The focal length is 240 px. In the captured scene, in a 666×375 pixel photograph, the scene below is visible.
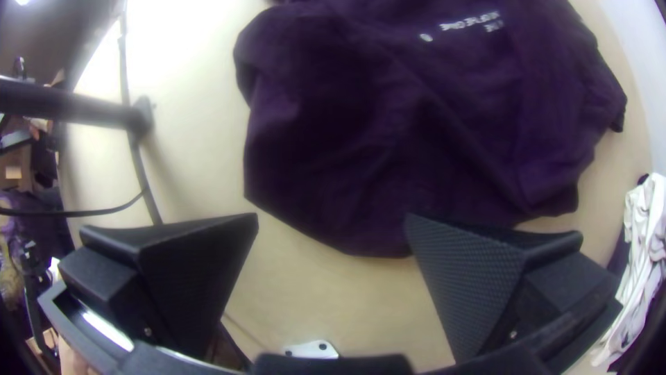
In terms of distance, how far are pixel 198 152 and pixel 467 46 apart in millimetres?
250

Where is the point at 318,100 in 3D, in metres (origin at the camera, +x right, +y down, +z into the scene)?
(-0.009, -0.033, 0.129)

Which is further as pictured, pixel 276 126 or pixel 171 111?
pixel 171 111

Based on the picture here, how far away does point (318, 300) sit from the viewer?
0.18 meters

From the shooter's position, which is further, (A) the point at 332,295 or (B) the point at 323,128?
(A) the point at 332,295

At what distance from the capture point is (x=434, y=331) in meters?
0.17

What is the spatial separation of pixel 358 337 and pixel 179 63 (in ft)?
1.07

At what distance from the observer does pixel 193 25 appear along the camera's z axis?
20.0 centimetres

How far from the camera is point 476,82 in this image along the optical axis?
0.491 ft

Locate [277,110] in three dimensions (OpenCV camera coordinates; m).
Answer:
(-0.033, -0.029, 0.134)

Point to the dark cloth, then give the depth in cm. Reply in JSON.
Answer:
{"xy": [417, 146], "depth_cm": 13.5}

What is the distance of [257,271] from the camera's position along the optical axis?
18.5 cm

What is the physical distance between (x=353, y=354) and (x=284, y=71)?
24.8cm

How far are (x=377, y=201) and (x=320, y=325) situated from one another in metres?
0.13

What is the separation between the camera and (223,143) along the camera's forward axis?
190mm

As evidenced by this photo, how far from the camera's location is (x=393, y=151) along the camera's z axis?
13.4 centimetres

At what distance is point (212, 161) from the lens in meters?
0.19
